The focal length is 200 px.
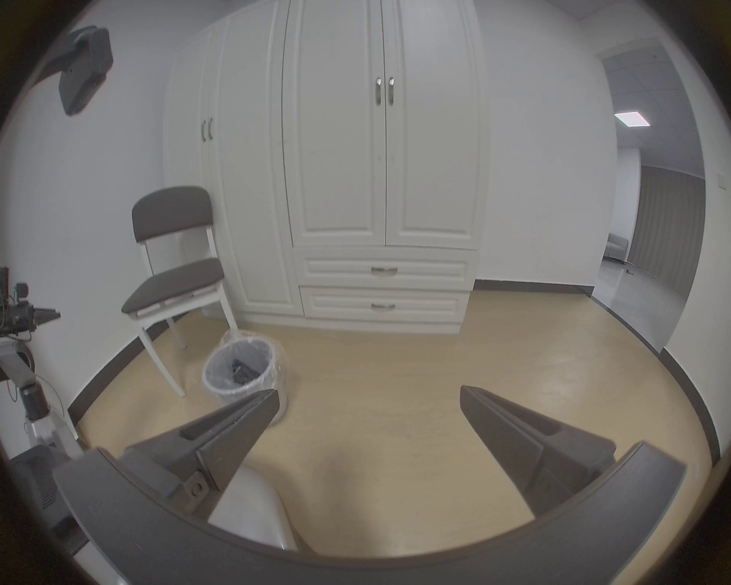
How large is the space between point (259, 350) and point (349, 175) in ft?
2.25

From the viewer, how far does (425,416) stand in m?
0.58

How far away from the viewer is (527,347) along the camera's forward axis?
82.3cm

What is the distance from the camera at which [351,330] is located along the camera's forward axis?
1014mm

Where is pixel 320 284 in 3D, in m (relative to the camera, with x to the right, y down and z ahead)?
(-0.205, -0.040, 0.885)

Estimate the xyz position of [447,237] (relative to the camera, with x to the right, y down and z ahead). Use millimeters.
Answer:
(327, -220, 740)

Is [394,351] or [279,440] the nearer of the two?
[279,440]

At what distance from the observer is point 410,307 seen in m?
0.90

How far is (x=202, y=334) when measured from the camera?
0.95 m

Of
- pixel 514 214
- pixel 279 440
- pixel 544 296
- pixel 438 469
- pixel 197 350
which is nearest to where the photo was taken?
pixel 438 469

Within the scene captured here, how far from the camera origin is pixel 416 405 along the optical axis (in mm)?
621

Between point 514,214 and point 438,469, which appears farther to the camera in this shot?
point 514,214

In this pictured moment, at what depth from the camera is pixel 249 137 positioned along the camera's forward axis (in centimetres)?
60.9

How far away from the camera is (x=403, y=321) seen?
37.05 inches

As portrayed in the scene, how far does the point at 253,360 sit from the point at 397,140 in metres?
0.92

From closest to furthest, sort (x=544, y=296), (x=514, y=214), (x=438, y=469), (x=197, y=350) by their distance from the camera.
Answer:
(x=438, y=469) < (x=197, y=350) < (x=514, y=214) < (x=544, y=296)

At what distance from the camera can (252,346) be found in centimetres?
57.4

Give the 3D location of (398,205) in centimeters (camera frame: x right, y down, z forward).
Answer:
(12.6, -33.0, 70.8)

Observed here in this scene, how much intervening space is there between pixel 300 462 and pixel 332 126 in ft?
3.64

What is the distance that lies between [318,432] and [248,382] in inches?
10.97

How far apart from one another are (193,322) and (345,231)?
3.874 feet

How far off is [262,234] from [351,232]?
1.346ft

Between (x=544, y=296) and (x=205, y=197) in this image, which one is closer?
(x=205, y=197)
